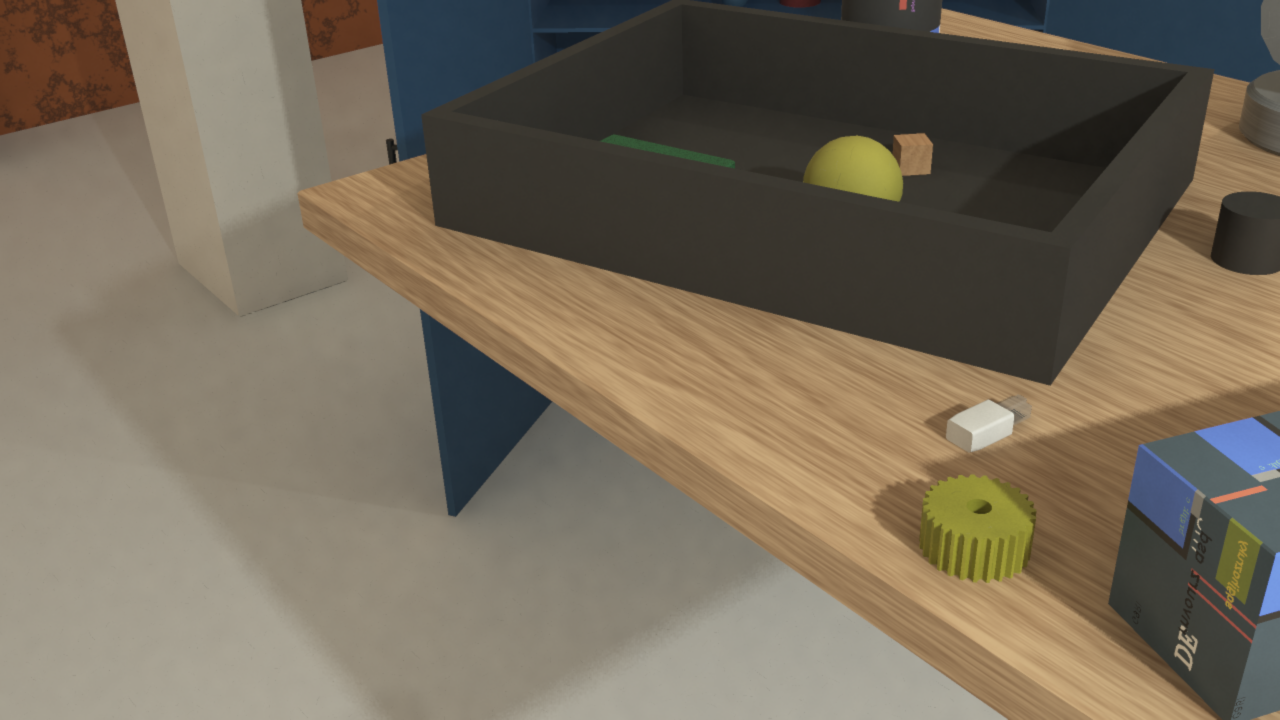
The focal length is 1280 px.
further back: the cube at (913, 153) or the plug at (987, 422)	The cube
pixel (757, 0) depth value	2108 mm
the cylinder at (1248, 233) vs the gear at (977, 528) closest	The gear
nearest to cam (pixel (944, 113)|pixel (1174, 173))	Pixel (1174, 173)
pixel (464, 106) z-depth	803 mm
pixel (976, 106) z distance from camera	895 mm
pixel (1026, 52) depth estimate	859 mm
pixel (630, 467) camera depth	2145 mm
